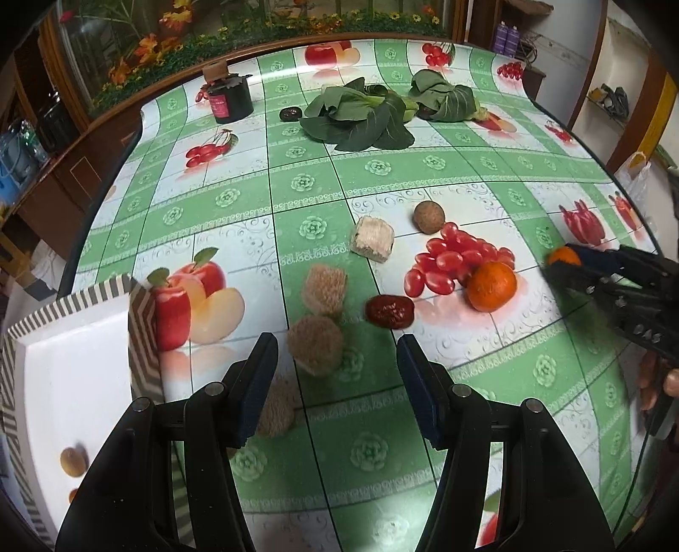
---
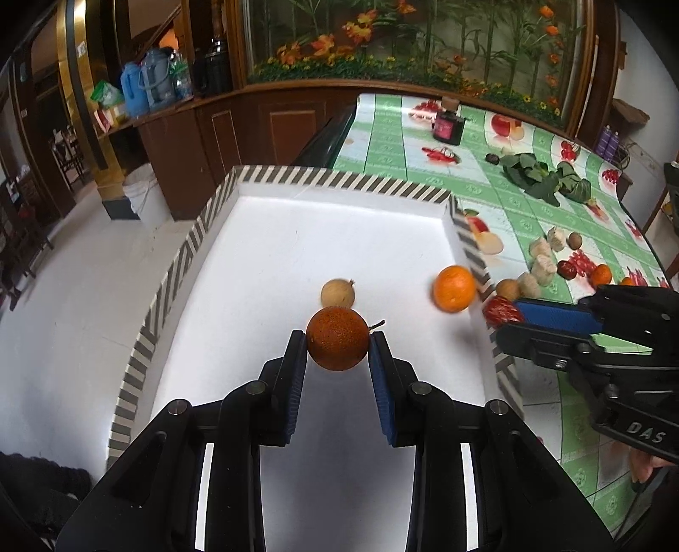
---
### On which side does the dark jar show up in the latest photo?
Right.

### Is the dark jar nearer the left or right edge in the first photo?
Left.

